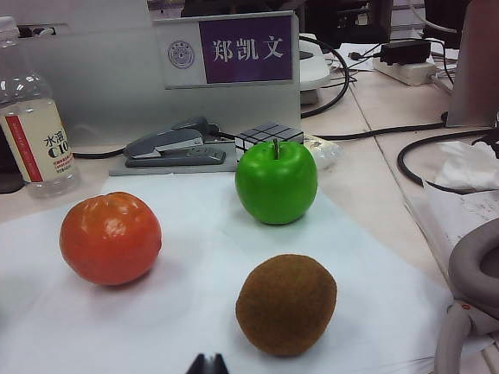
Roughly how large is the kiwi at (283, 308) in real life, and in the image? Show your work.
Actual span ≈ 6.5 cm
Endpoints: (263, 349), (309, 258)
Span in the image = sqrt((309 - 263)^2 + (349 - 258)^2) = 102 px
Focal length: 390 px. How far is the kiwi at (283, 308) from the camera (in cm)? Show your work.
Depth = focal length * actual span / span in the image = 390 * 6.5 / 102 = 24.9 cm
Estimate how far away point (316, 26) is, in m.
3.43
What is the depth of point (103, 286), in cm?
33.8
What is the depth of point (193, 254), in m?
0.36
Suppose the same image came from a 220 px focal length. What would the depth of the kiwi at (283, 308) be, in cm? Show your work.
Depth = focal length * actual span / span in the image = 220 * 6.5 / 102 = 14.0 cm
